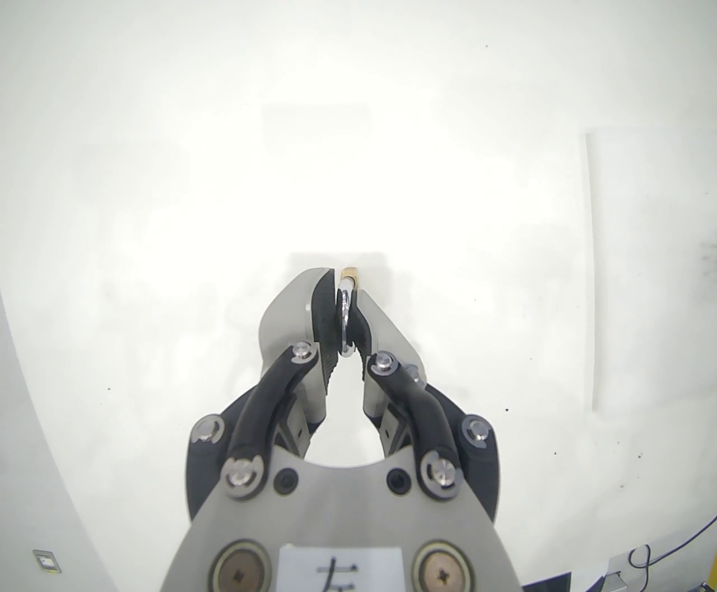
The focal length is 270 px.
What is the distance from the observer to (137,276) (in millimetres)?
171

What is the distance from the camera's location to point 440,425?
72mm

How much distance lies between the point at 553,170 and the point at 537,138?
23mm

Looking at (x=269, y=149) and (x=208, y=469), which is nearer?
(x=208, y=469)

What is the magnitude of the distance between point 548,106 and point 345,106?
0.129 metres

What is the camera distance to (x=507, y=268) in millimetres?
173

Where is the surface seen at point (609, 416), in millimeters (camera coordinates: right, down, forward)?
(197, 92, 188)

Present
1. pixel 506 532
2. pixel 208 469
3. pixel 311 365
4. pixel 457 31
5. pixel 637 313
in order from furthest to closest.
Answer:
pixel 506 532 → pixel 637 313 → pixel 457 31 → pixel 311 365 → pixel 208 469

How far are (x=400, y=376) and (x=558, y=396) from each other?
0.171 metres

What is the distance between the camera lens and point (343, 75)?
0.157 m

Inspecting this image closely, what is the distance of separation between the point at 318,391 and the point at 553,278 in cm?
17.2

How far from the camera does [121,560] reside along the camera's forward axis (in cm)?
20.2

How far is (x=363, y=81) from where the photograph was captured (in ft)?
0.518

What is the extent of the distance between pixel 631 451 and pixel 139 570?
422 mm

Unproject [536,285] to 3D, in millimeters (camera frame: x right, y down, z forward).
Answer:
(125, -7, 175)

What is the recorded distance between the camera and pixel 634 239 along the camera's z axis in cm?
17.0

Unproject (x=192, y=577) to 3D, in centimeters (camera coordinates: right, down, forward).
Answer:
(-2.8, 5.1, 4.4)

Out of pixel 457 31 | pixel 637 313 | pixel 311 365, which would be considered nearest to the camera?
pixel 311 365

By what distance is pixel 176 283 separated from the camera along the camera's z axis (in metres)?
0.172

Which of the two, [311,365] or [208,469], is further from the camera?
[311,365]

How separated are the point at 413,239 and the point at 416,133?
6.4 cm

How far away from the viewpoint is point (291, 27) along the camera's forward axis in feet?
0.502
